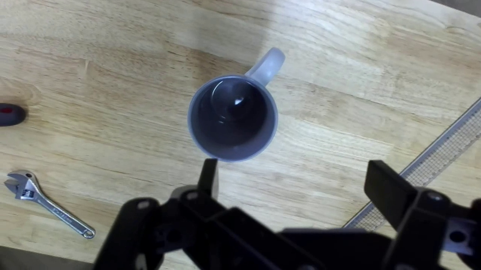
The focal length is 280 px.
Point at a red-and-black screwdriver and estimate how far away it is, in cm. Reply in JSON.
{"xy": [11, 115], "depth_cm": 35.1}
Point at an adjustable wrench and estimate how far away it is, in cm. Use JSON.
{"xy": [56, 210], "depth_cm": 41.7}
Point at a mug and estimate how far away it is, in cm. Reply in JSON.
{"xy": [233, 140], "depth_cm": 32.1}
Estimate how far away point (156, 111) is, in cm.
38.2
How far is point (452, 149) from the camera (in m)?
0.412
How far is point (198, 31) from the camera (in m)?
0.352
